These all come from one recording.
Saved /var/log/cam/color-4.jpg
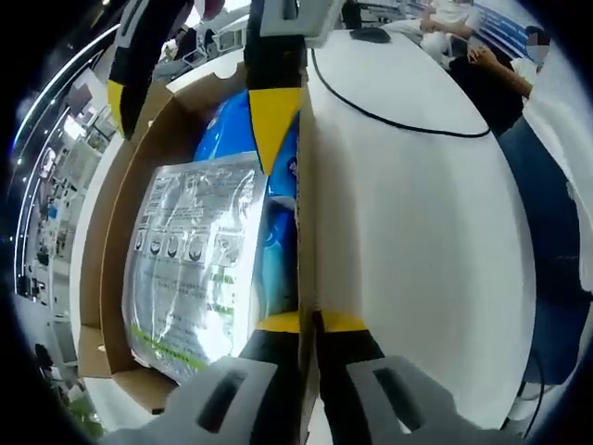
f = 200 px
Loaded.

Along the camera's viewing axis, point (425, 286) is 5.1 inches out.
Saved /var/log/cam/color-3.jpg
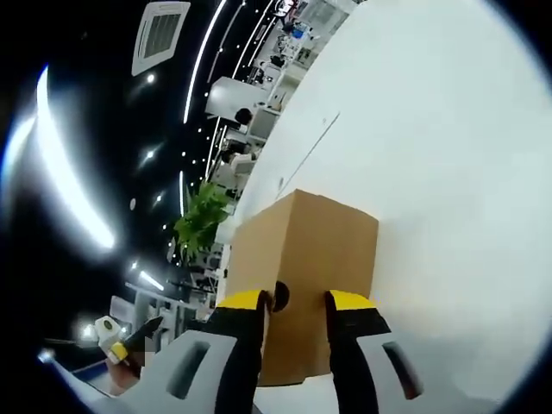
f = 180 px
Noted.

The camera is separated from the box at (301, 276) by 4.5 inches.
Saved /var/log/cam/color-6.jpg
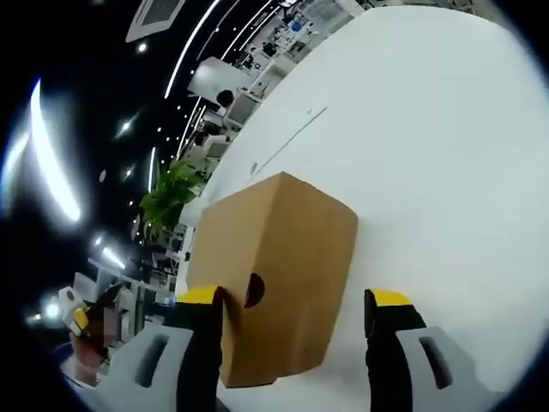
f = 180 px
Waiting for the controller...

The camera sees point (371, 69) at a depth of 8.5 inches.
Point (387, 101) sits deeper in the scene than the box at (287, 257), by 2.4 inches.
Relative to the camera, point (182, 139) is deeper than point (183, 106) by 26.6 inches.
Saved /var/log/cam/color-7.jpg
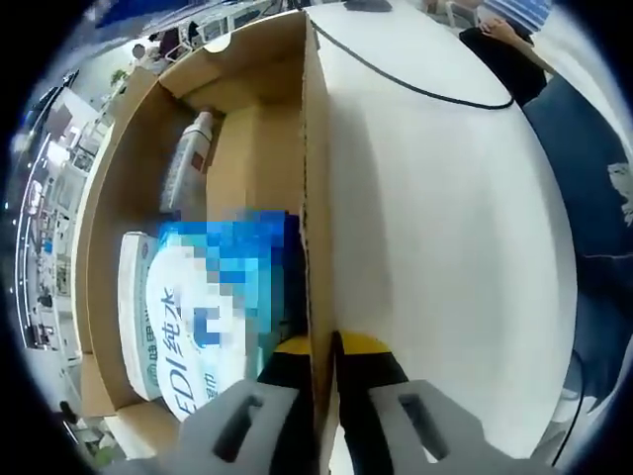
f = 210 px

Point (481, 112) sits 5.5 inches from the camera.
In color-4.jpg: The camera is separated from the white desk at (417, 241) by 5.6 inches.
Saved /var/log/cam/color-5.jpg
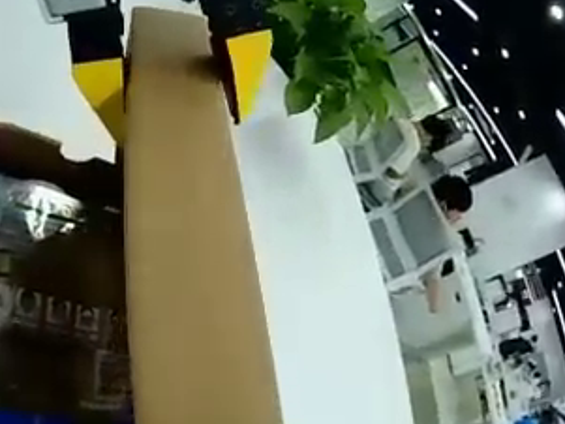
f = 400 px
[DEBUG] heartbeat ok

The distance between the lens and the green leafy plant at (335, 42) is 24.5 inches.
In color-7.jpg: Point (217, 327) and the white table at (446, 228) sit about 5.7 inches from each other.
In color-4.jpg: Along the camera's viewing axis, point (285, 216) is 4.5 inches out.
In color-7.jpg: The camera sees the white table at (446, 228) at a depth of 5.0 inches.
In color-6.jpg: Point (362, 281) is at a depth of 5.3 inches.
